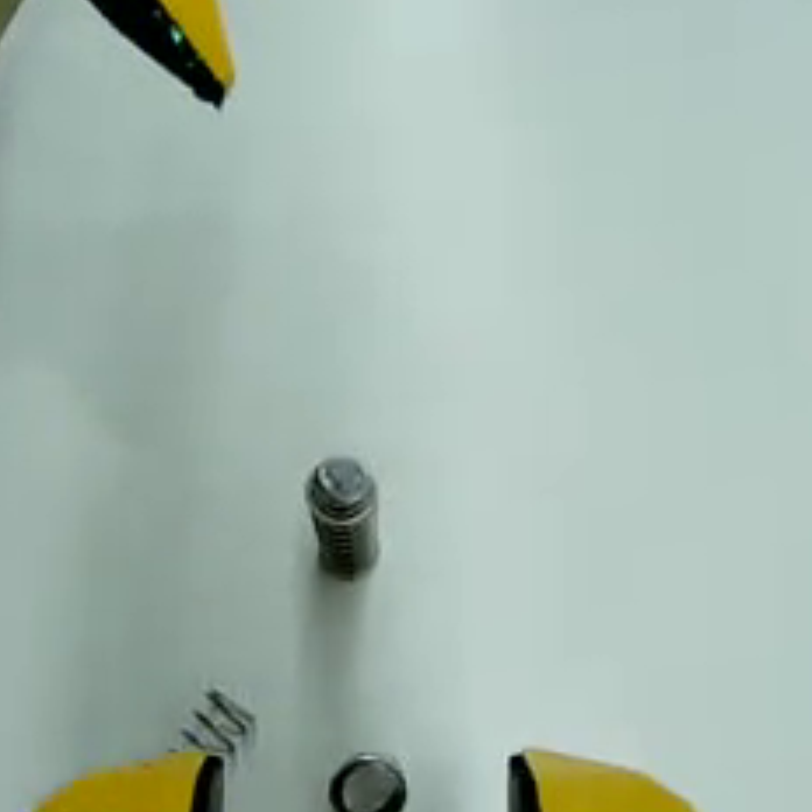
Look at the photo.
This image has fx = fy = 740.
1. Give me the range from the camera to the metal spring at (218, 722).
around 18.5 centimetres
